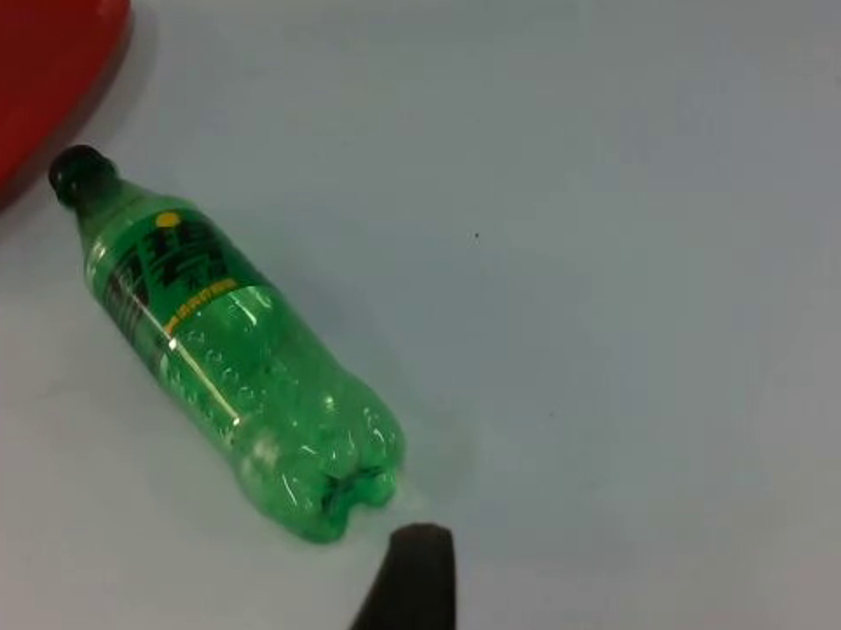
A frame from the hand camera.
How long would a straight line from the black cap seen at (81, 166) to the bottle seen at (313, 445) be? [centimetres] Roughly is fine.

Around 21 centimetres, point to point.

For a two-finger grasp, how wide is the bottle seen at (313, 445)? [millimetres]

roughly 62 millimetres

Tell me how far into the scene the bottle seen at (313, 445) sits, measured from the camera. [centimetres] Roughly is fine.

41 centimetres from the camera.

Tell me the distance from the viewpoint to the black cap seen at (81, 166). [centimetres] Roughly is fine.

About 52 centimetres.

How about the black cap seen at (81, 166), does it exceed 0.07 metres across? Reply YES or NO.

NO

